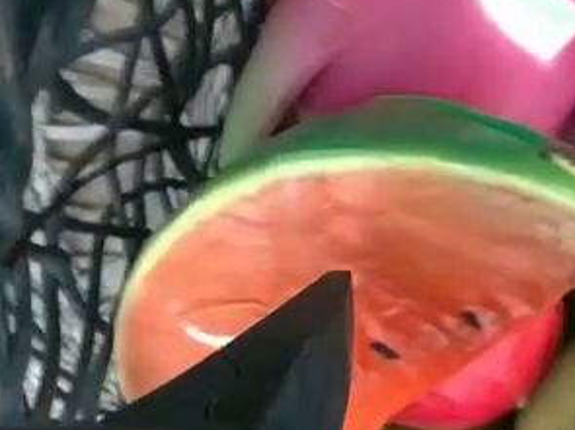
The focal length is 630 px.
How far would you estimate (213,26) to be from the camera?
8.45 inches

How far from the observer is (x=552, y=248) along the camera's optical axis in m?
0.104

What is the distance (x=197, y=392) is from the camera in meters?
0.067

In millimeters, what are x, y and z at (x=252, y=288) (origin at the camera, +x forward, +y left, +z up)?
(128, 6, -14)

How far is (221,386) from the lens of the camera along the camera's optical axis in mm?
68

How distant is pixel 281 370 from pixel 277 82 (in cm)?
9.2

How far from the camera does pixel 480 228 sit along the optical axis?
0.106m

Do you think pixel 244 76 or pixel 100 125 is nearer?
pixel 244 76

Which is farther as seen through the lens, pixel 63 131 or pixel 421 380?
pixel 63 131

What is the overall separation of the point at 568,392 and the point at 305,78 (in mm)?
126

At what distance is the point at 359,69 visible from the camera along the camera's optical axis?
5.63 inches

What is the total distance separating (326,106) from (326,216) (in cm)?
4.6

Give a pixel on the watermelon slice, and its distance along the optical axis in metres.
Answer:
(365,255), 0.117 metres

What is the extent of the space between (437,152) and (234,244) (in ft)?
0.139

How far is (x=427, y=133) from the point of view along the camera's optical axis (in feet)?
0.347

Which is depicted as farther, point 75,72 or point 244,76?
point 75,72

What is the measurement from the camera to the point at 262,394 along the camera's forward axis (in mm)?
67

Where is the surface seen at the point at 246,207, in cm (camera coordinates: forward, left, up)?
(11.5, 0.7, 0.1)
